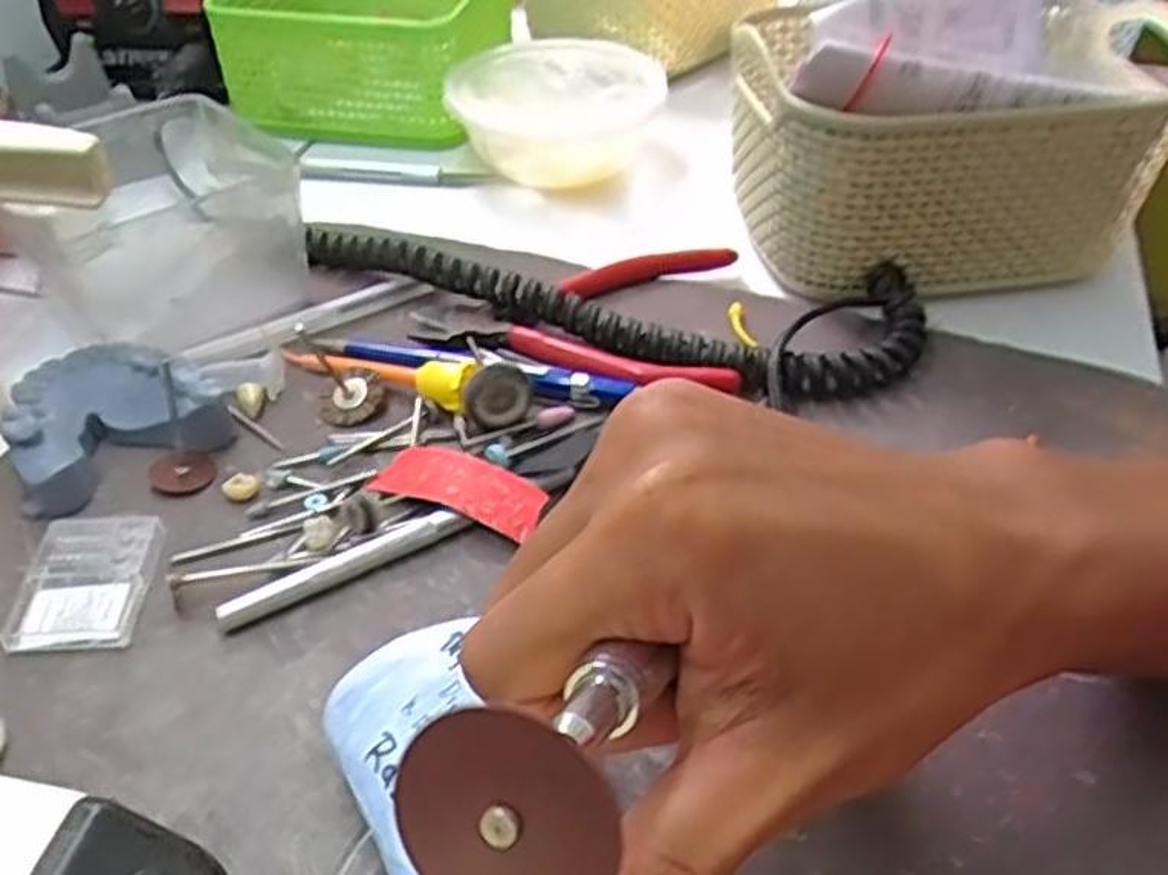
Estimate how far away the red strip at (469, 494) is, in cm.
31.7
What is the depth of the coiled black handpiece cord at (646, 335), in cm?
38.6
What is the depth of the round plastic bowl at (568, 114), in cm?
49.2
